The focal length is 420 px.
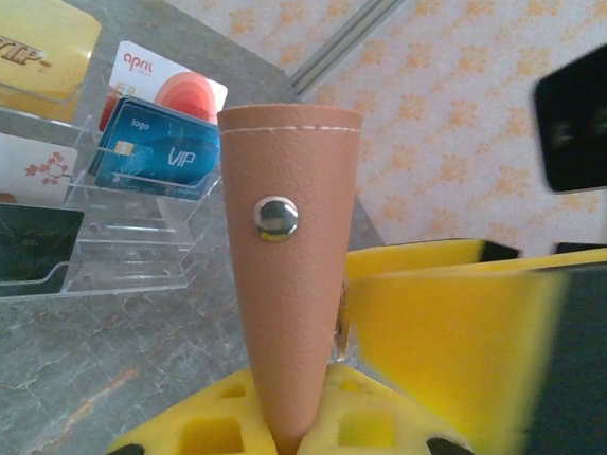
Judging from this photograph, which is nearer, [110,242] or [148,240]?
[110,242]

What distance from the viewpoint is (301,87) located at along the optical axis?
0.874 meters

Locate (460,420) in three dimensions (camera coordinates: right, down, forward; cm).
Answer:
(2.7, 3.3, 7.1)

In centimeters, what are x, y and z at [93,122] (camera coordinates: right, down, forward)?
(-12.3, -6.2, 24.1)

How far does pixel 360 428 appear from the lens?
2.81 inches

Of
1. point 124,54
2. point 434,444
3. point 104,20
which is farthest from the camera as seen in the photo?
point 104,20

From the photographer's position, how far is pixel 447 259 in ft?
0.495

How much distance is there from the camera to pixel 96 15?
0.447 meters

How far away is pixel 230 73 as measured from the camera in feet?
2.091

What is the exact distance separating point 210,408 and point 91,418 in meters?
0.191

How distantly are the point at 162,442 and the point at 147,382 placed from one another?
8.55 inches

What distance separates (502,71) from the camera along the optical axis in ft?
2.244

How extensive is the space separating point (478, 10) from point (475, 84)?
0.413 ft

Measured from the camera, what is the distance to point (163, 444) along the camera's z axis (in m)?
0.061

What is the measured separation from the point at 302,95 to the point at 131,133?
68.3 centimetres

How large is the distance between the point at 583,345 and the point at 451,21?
0.796 m

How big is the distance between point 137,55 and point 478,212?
592 millimetres

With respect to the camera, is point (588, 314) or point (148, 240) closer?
point (588, 314)

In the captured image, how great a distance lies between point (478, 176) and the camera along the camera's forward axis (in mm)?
694

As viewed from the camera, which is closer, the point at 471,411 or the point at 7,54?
the point at 471,411

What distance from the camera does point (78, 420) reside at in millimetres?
214

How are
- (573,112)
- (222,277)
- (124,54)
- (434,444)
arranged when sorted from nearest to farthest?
1. (434,444)
2. (573,112)
3. (124,54)
4. (222,277)

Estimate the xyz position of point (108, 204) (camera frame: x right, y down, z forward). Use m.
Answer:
(-0.121, -0.014, 0.254)
